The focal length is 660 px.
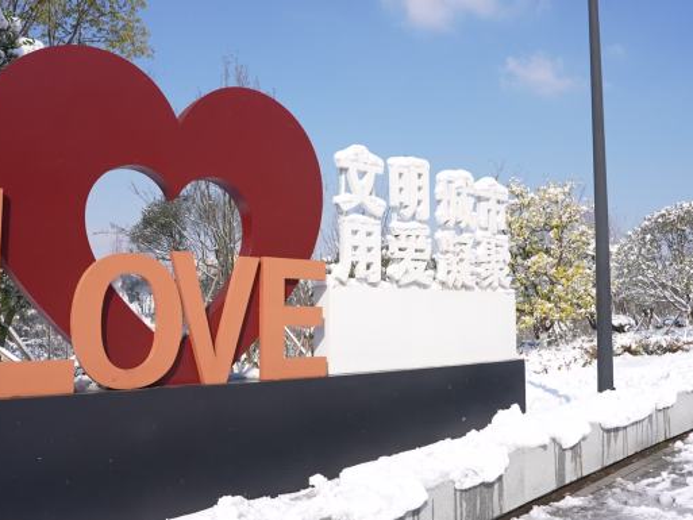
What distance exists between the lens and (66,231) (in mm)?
5139

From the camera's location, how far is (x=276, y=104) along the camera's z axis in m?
6.66

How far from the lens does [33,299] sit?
4910 millimetres

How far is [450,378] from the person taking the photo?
7832 millimetres

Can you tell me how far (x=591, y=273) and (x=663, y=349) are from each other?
16.7 feet

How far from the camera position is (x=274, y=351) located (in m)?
6.12

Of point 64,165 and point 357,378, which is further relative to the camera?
point 357,378

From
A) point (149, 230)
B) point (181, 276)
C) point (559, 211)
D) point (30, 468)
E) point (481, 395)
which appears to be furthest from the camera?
point (559, 211)

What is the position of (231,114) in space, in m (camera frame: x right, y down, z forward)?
(-1.08, -1.37, 6.21)

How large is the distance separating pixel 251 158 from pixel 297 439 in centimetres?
269

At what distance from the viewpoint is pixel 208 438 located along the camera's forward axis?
549cm

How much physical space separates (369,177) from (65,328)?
3.51m

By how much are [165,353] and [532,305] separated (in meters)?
22.4

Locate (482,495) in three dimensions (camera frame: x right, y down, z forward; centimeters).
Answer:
(117, 202, 566)

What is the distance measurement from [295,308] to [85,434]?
7.33 feet

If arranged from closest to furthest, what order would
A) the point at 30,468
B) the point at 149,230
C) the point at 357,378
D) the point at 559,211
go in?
the point at 30,468, the point at 357,378, the point at 149,230, the point at 559,211

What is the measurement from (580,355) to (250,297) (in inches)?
707

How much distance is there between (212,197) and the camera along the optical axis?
568 inches

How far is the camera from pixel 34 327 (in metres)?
27.7

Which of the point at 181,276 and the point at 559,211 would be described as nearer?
the point at 181,276

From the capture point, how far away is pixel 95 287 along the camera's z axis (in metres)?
5.02

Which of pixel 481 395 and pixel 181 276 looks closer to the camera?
pixel 181 276

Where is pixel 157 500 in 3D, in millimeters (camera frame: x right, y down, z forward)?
(-1463, 1861, 5129)
